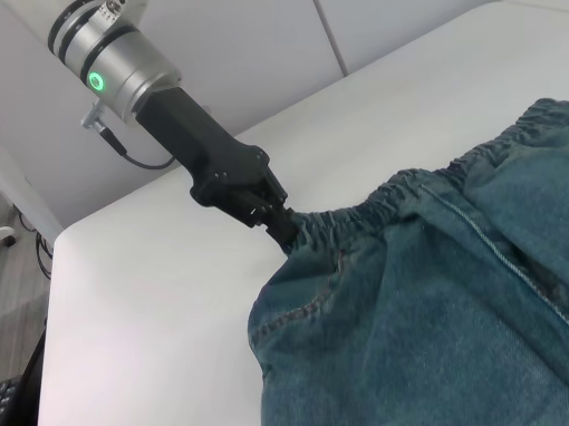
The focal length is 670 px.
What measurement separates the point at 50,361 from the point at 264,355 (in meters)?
0.25

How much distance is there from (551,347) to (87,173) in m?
0.62

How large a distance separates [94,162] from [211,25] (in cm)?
21.4

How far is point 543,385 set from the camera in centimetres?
30.2

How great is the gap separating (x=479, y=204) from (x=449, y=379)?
11.5 centimetres

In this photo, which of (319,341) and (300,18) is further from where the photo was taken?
(300,18)

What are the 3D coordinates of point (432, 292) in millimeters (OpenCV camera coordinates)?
(81, 44, 372)

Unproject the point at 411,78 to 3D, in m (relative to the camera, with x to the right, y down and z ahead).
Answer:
(0.136, -0.144, 0.726)

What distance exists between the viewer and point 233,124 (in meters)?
0.83

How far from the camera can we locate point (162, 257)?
24.50 inches

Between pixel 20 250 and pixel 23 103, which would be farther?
pixel 20 250

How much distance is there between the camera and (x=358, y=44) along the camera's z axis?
0.82m

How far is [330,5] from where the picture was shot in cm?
79.1

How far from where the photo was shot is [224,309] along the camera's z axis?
0.51m

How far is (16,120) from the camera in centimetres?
76.5

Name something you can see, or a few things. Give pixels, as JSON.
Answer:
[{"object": "bunched waistband", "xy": [408, 200]}]

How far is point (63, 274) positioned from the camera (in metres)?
0.69

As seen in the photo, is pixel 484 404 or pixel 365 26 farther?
pixel 365 26
